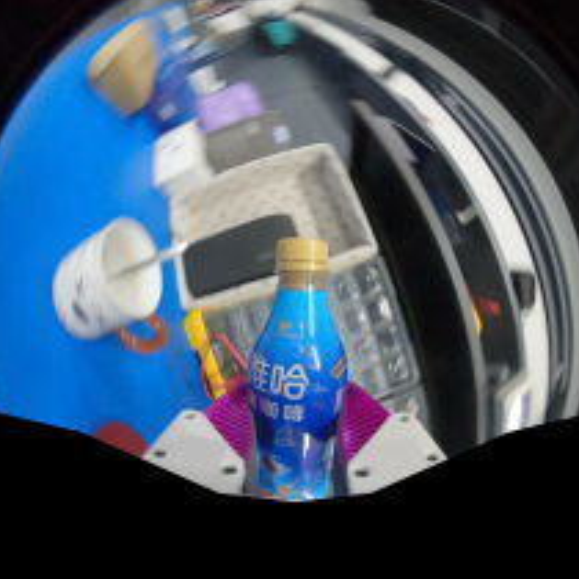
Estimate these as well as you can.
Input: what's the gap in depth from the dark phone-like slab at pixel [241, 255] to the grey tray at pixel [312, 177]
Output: 0.087 meters
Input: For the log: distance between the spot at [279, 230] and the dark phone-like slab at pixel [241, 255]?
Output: 0.077 meters
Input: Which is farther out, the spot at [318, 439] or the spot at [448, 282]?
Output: The spot at [448, 282]
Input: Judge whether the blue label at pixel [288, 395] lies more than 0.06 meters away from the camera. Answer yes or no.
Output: Yes
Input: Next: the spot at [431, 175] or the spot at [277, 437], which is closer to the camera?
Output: The spot at [277, 437]
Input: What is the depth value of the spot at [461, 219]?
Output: 0.419 meters
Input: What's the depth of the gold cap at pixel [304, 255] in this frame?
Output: 0.105 meters
